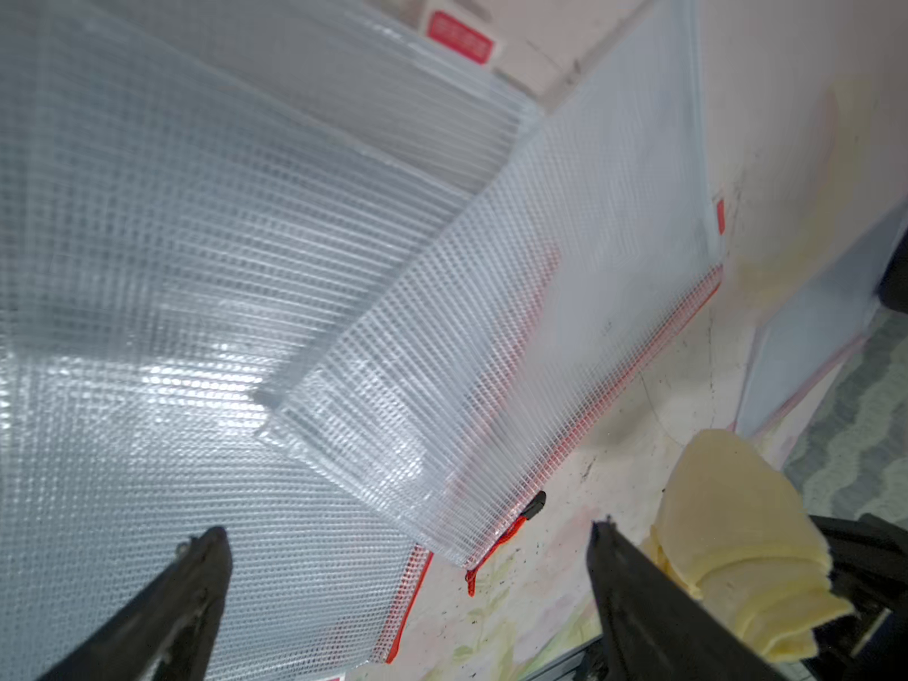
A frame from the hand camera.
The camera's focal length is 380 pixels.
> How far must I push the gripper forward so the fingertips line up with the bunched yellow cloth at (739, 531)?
0.053m
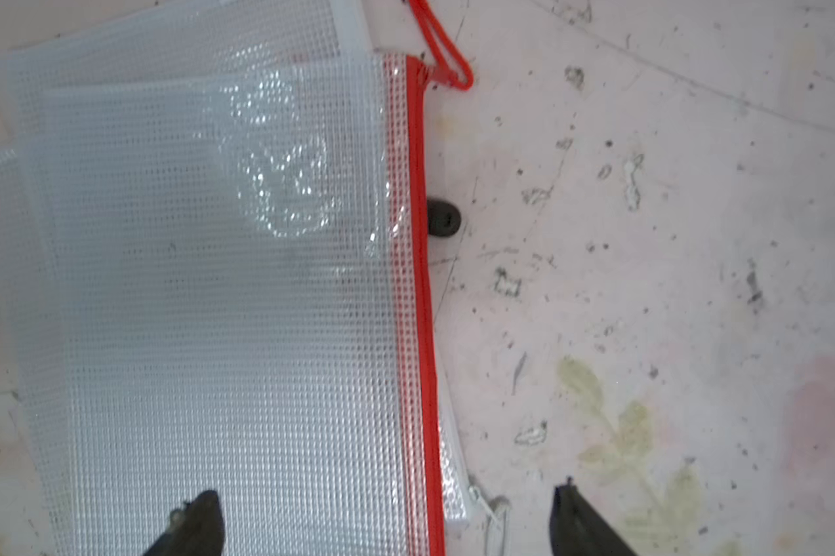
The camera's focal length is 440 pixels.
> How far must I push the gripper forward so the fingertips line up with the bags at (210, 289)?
0.108m
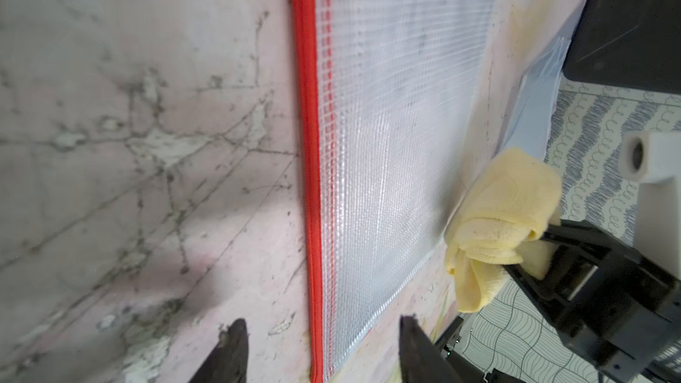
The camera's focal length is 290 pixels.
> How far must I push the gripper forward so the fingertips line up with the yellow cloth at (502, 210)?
0.096m
